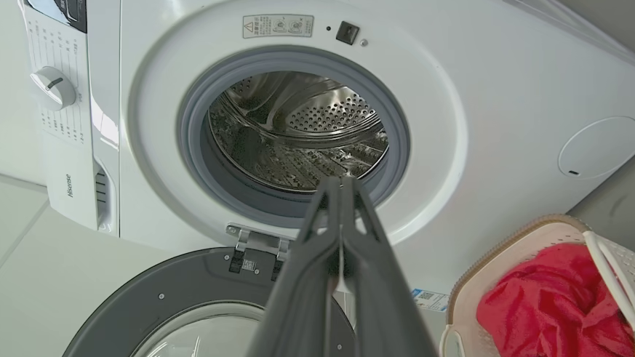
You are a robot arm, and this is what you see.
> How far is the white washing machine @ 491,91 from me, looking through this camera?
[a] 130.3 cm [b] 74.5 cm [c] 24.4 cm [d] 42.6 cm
d
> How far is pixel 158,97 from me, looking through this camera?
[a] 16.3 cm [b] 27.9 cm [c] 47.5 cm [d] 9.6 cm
c
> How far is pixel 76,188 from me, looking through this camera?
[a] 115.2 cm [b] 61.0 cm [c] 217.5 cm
b
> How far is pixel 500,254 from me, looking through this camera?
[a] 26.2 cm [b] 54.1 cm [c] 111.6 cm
b
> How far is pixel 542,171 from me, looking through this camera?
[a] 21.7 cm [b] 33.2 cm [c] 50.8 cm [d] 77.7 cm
c
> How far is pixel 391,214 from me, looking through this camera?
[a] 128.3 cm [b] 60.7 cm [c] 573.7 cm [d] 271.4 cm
b
